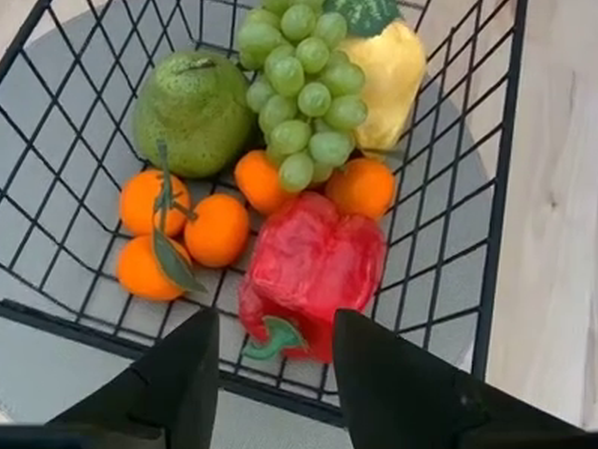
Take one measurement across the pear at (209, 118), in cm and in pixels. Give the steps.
Actual span ≈ 7.3 cm
Opposite edges: (142, 90), (250, 136)
Apparent span = √((250 − 142)² + (136 − 90)²) = 117 px
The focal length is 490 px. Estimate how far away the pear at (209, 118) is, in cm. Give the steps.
Distance = focal length × actual span / apparent span = 490 × 7.3 / 117 = 30.6 cm
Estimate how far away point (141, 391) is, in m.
0.068
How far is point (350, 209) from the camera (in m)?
0.304
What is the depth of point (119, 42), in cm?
39.4
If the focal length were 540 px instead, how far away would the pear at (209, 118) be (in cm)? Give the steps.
Distance = focal length × actual span / apparent span = 540 × 7.3 / 117 = 33.7 cm
